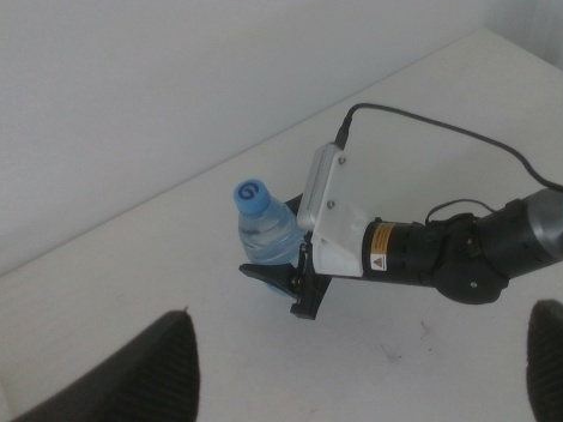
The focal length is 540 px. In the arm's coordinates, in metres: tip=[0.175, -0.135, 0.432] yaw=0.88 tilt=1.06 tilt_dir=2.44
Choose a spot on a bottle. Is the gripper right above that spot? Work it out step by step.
Bottle: pixel (270, 231)
Spot straight below the gripper: below the picture
Error right in the picture ≈ -0.072 m
Error up in the picture ≈ 0.253 m
Picture right, in the arm's axes = (cos(yaw), sin(yaw)) = (cos(0.88), sin(0.88)) = (0.637, 0.771)
Picture up, in the arm's axes = (-sin(yaw), cos(yaw)) = (-0.771, 0.637)
Move = error right × picture right + error up × picture up = -0.072 × (0.637, 0.771) + 0.253 × (-0.771, 0.637) = (-0.241, 0.106) m
Target = tip + move = (0.175, -0.135) + (-0.241, 0.106) = (-0.066, -0.029) m
Distance to move = √((-0.241)² + 0.106²) = 0.263 m
Lined up (within 0.02 m)? 0.263 ≥ 0.02, so no
